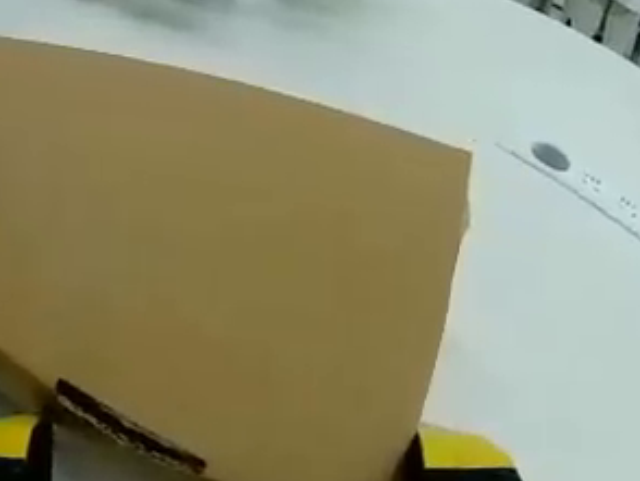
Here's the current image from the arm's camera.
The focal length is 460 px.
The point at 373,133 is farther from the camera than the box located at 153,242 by 5.0 centimeters.
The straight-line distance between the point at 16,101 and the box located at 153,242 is 11.3 centimeters.
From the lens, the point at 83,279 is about 11.0 centimeters away.
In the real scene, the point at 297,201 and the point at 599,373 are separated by 21.6 centimeters, point to point.
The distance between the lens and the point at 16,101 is 16.3 centimeters.
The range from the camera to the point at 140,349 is 9.9 centimeters.
